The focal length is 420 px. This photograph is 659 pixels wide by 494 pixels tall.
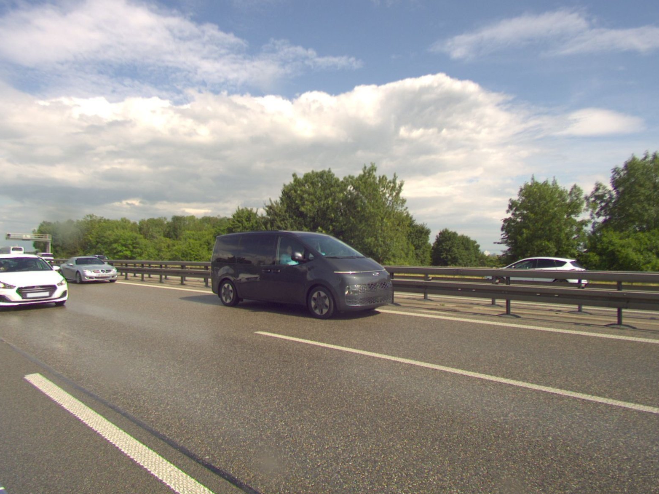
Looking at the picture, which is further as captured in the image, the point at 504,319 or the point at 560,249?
the point at 560,249

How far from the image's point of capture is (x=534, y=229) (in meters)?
33.1

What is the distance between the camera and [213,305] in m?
11.2

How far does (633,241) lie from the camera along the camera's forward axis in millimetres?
28982

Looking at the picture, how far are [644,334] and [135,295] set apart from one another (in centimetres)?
1359

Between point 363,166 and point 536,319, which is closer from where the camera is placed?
point 536,319

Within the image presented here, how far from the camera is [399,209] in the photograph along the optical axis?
44496mm

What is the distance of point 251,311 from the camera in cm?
1012

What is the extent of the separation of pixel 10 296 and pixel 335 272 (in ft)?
28.2

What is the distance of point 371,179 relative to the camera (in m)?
44.3

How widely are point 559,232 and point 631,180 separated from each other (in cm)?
696

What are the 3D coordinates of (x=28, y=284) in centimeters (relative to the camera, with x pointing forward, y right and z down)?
(1067, -809, 96)

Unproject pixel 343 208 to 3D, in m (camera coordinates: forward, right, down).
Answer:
(47.12, 1.51, -4.22)

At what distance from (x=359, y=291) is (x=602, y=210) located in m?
31.7

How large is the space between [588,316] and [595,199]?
29.6 m

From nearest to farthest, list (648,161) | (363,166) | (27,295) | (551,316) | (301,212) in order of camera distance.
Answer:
(551,316) < (27,295) < (648,161) < (363,166) < (301,212)

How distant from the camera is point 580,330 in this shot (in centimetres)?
777

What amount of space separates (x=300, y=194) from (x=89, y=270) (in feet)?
103

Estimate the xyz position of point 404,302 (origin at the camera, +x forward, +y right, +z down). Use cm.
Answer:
(1250, 217, 157)

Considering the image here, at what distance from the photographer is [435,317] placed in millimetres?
9114

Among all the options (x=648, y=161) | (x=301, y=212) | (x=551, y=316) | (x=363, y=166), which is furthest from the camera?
(x=301, y=212)

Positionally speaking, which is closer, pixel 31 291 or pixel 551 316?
pixel 551 316

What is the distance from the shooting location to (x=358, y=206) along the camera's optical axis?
42.9 m
